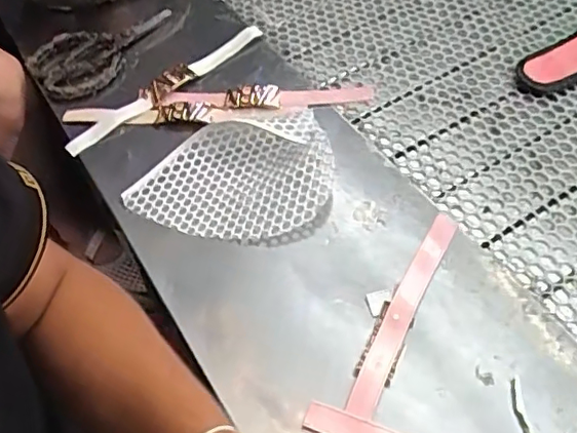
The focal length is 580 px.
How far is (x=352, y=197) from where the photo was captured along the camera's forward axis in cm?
53.3

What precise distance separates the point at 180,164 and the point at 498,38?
400 millimetres

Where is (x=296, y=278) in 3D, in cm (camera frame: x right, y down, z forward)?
(0.7, 5.3, 49.8)

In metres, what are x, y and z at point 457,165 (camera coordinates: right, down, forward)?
(0.168, -0.051, 0.580)

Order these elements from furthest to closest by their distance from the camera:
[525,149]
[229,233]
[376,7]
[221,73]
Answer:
[376,7] > [221,73] > [525,149] > [229,233]

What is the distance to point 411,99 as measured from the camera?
63.8 centimetres

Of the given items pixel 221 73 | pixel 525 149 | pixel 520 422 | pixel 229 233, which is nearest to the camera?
pixel 520 422

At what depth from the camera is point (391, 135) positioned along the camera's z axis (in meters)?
0.612

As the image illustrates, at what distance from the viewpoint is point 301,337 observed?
1.518ft

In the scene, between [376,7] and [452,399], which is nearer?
[452,399]

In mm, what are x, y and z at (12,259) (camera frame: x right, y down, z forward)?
(-142, 22, 300)

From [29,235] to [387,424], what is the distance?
10.78 inches

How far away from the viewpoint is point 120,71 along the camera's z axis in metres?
0.658

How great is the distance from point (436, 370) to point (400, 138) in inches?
10.27

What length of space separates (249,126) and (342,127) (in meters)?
0.095

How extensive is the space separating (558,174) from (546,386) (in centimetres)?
22.8

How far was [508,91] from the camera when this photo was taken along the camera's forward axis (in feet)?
2.068

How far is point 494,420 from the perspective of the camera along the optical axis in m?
0.414

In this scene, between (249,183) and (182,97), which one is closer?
(249,183)

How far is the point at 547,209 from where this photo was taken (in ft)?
1.783

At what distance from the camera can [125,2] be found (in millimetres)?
750

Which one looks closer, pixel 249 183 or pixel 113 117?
pixel 249 183

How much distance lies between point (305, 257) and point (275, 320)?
2.66 inches
